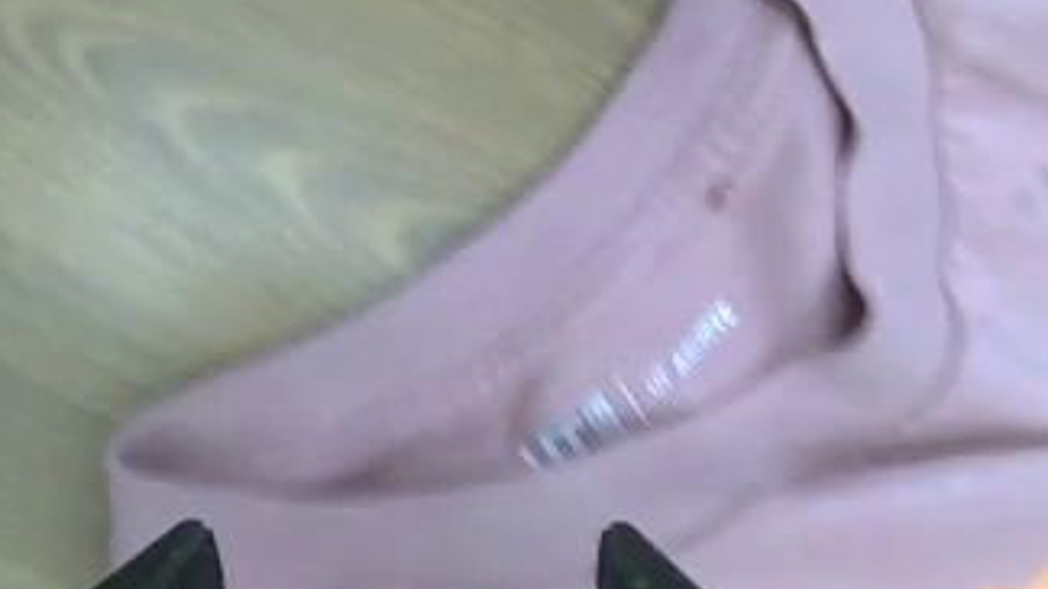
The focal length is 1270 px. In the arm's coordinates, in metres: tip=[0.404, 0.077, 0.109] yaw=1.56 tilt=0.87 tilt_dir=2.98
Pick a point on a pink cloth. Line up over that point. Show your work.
Pink cloth: at (1023, 192)
Spot straight below the gripper: (337, 482)
Offset right in the picture ≈ 0.135 m
Offset up in the picture ≈ 0.056 m
Picture right, in the arm's axes = (cos(yaw), sin(yaw)) = (cos(1.56), sin(1.56)) = (0.011, 1.000)
Picture up, in the arm's axes = (-sin(yaw), cos(yaw)) = (-1.000, 0.011)
Move = offset right × picture right + offset up × picture up = 0.135 × (0.011, 1.000) + 0.056 × (-1.000, 0.011) = (-0.055, 0.136) m
New position = tip + move = (0.404, 0.077) + (-0.055, 0.136) = (0.349, 0.213) m
Length of the move = √((-0.055)² + 0.136²) = 0.147 m
Already lined up (within 0.02 m)? 0.147 ≥ 0.02, so no
